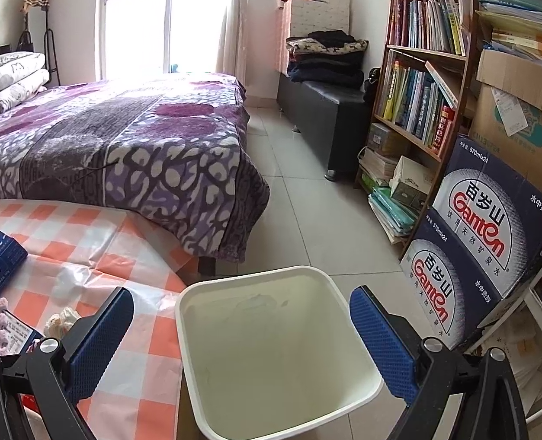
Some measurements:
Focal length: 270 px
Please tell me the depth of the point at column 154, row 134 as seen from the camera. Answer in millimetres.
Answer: Approx. 536 millimetres
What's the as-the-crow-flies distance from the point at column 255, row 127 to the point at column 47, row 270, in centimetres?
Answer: Approx. 168.1 centimetres
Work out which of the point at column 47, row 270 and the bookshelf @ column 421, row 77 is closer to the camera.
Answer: The point at column 47, row 270
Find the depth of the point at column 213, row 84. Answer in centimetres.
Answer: Approx. 110.4 centimetres
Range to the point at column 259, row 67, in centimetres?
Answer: Approx. 213.6 centimetres
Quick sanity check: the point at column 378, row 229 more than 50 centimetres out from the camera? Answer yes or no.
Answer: Yes
